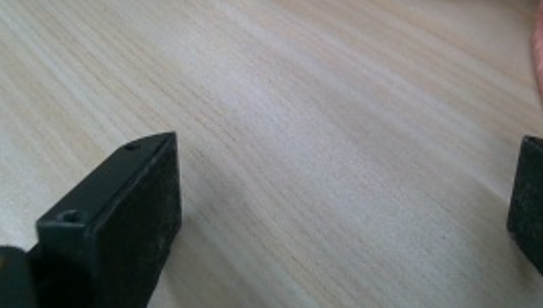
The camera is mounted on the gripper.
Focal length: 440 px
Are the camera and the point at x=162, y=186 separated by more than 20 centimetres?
no

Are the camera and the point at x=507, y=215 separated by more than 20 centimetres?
no

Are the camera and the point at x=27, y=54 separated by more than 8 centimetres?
yes

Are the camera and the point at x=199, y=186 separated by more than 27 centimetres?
no

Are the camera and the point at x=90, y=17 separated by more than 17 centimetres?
no

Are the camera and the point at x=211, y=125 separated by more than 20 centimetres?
no

